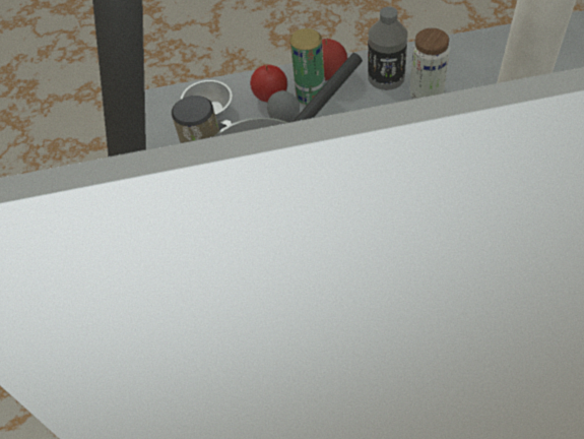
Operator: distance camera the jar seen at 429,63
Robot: 111.7 cm
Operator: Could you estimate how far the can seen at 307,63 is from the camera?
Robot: 113.8 cm
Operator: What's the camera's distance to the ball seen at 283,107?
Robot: 115.5 cm
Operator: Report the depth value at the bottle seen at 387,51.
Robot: 115.7 cm
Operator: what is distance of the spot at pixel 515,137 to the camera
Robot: 44.0 cm
